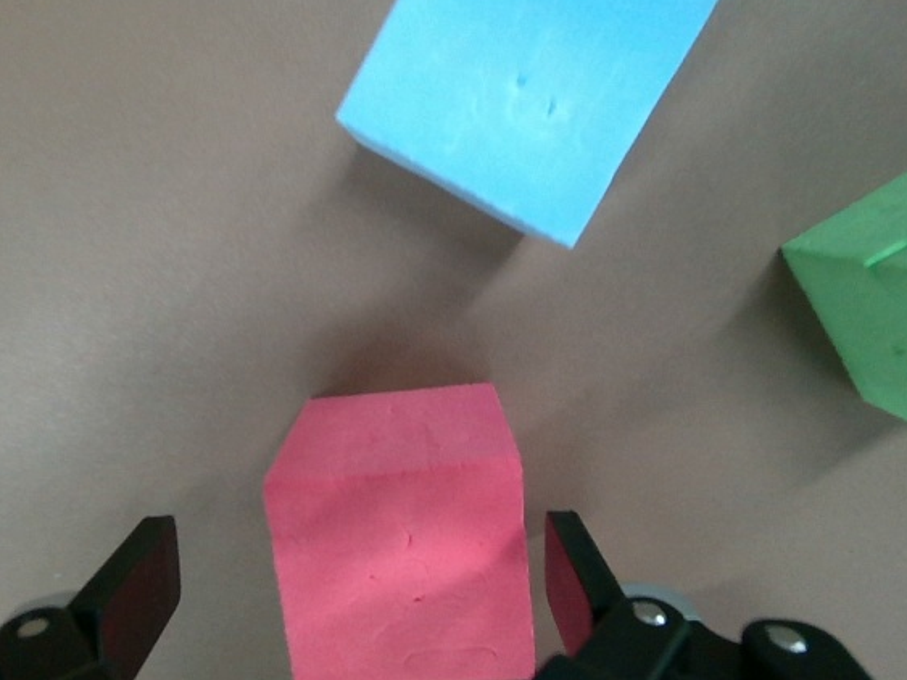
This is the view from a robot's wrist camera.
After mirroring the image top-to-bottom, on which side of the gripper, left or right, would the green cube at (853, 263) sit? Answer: Right
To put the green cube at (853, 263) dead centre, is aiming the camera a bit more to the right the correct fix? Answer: Yes
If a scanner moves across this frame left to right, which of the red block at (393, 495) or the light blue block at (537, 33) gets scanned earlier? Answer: The red block
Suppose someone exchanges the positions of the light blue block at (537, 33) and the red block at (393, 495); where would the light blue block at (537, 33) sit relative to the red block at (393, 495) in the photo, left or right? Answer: Left
